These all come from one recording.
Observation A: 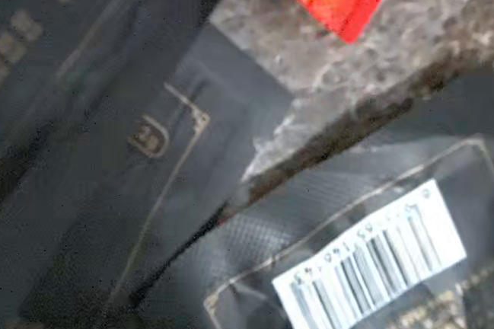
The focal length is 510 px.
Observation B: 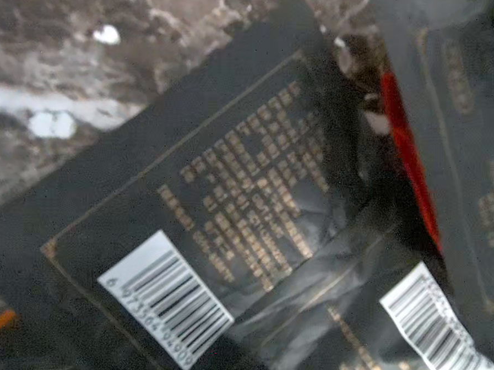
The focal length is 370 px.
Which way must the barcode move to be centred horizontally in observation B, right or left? right
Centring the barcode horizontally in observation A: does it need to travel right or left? left
